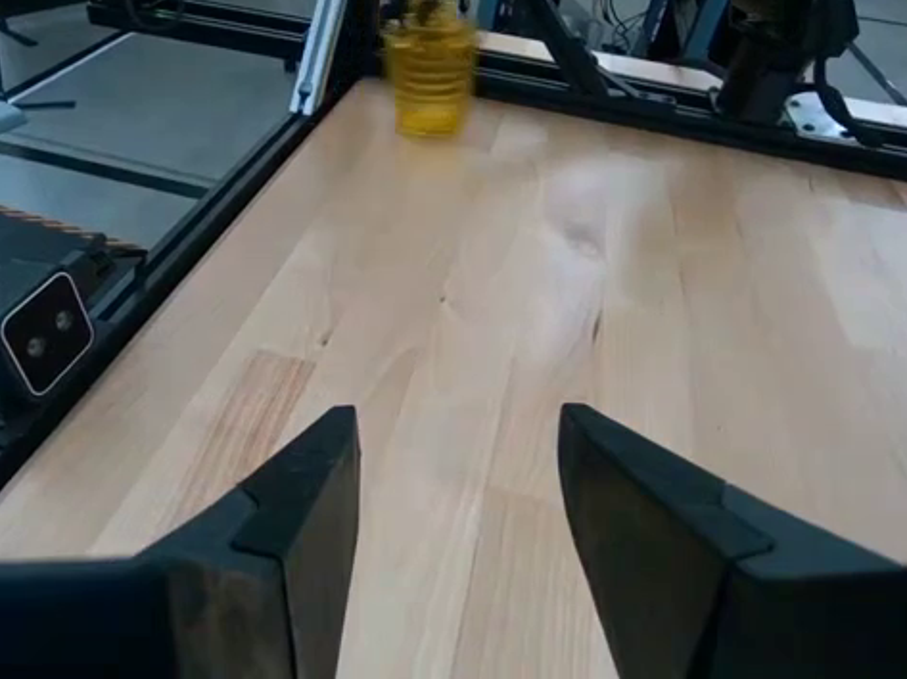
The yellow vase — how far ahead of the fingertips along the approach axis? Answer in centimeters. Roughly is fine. 42
